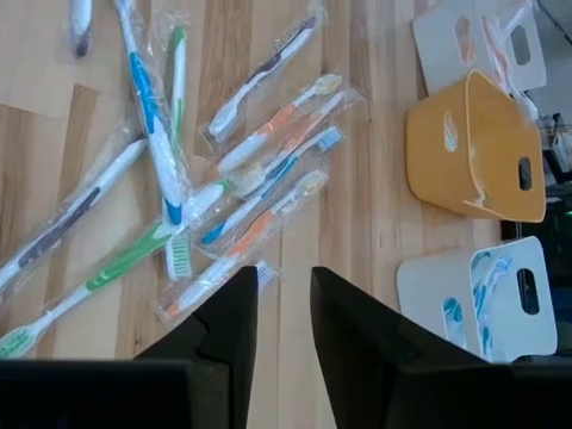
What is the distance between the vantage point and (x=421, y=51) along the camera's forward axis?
1.707 ft

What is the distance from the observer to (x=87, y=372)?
1.32 inches

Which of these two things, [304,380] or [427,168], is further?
[427,168]

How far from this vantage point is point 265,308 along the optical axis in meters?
0.307

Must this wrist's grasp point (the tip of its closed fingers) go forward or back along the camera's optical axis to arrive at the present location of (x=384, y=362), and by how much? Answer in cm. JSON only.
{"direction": "back", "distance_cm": 4.7}

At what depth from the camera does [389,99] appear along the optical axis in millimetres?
466

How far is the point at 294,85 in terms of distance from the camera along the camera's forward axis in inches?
14.23

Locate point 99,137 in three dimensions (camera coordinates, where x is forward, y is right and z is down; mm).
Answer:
(234, -118, -49)

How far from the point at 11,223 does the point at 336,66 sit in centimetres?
33.2

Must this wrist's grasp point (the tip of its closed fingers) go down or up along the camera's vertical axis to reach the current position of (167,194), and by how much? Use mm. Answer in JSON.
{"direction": "up", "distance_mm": 31}

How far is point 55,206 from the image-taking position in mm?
212

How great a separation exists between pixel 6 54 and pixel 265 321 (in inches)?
9.73

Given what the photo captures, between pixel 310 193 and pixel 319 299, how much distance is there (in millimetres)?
246

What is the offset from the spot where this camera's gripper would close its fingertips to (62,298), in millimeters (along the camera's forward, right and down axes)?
(99, -127, 29)

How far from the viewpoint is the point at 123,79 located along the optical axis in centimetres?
25.0

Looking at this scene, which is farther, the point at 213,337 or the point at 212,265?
the point at 212,265

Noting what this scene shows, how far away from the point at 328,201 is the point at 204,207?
0.149 meters

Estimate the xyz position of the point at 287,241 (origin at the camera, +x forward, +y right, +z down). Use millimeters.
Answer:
(332, 1, 23)

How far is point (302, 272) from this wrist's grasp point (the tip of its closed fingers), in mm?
232

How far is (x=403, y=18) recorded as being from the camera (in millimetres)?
513

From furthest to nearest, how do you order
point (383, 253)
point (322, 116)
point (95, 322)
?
1. point (383, 253)
2. point (322, 116)
3. point (95, 322)

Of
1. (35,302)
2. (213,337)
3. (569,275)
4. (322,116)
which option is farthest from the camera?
(569,275)

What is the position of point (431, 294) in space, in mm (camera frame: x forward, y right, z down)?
(399, 144, 80)

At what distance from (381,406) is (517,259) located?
1.714 ft

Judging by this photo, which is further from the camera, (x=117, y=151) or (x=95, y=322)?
(x=117, y=151)

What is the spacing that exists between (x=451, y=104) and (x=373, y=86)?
0.084 meters

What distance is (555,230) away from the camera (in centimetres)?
274.2
